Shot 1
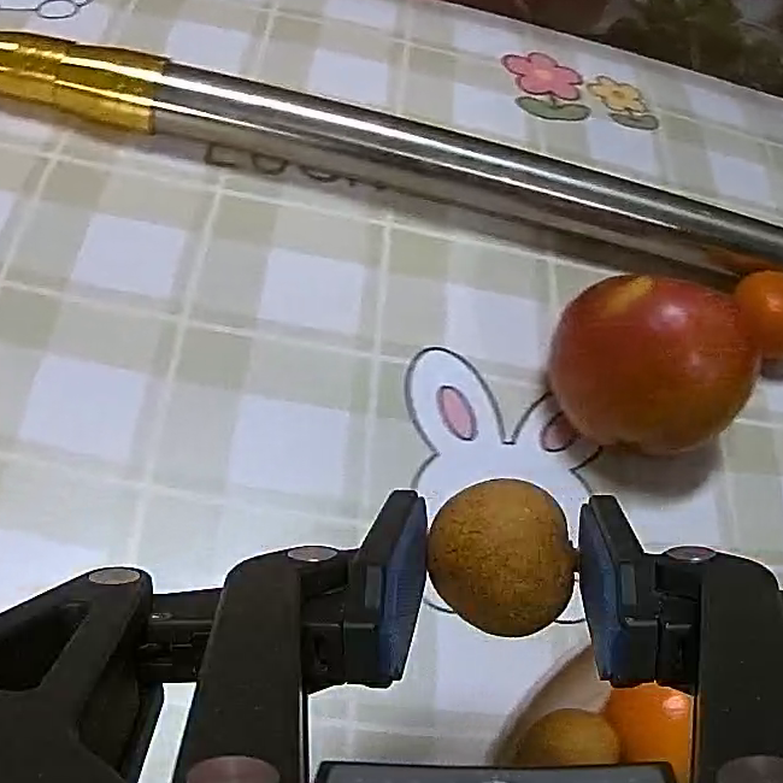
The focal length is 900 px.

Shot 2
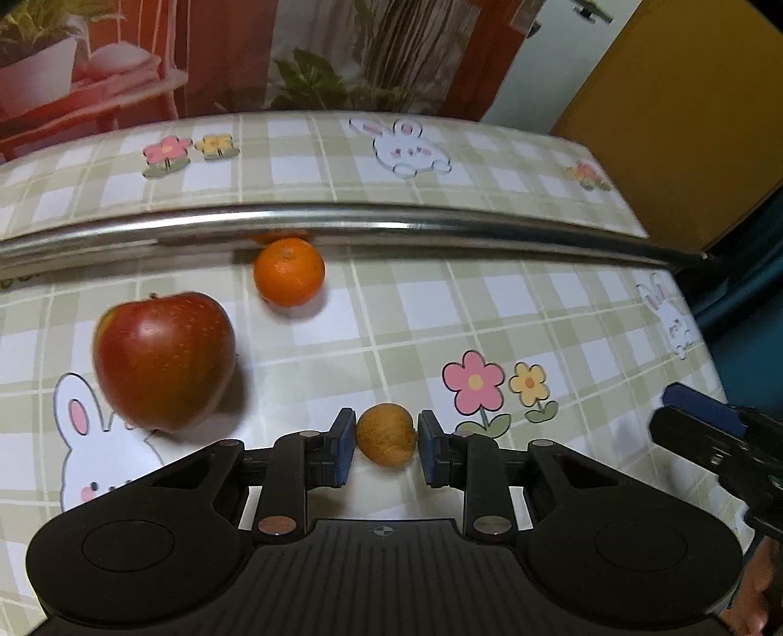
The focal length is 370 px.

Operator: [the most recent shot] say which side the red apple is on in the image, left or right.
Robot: left
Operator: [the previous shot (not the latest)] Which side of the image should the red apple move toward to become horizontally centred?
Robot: left
